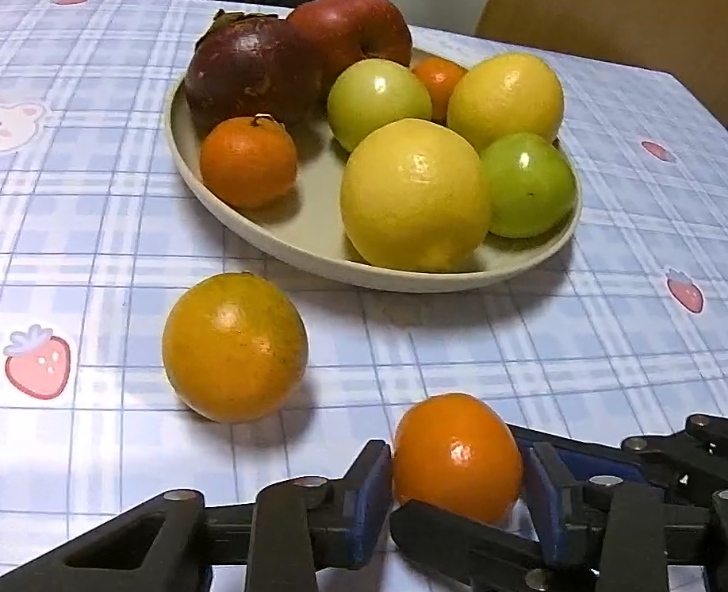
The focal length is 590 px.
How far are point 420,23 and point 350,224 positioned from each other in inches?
46.09

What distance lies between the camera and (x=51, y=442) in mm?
163

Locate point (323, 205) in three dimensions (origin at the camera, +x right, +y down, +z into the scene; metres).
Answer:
(-0.018, -0.038, 0.255)

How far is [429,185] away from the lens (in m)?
0.20

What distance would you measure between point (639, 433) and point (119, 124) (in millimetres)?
274

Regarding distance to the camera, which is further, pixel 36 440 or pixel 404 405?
pixel 404 405

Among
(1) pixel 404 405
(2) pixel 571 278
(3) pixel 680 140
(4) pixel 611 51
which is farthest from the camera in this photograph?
(4) pixel 611 51

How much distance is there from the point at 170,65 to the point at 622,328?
28.2cm

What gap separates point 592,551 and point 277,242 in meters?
0.14

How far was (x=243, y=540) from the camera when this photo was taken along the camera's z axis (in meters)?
0.10

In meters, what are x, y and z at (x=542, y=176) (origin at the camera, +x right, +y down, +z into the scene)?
(0.074, -0.051, 0.240)

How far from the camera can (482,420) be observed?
15.4 cm

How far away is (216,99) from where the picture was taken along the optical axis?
235mm

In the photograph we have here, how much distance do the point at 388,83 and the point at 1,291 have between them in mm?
181

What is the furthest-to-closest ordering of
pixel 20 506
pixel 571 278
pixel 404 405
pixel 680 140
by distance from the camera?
pixel 680 140, pixel 571 278, pixel 404 405, pixel 20 506

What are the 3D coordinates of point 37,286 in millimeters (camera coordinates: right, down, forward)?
(-122, -4, 198)

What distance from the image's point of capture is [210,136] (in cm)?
22.8

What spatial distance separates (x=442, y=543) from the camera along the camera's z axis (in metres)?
0.14

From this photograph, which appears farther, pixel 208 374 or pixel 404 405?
pixel 404 405

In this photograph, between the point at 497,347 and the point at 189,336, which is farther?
the point at 497,347

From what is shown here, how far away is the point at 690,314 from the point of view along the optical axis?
27.3cm

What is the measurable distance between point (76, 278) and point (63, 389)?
47 millimetres

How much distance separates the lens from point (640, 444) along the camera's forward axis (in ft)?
0.53
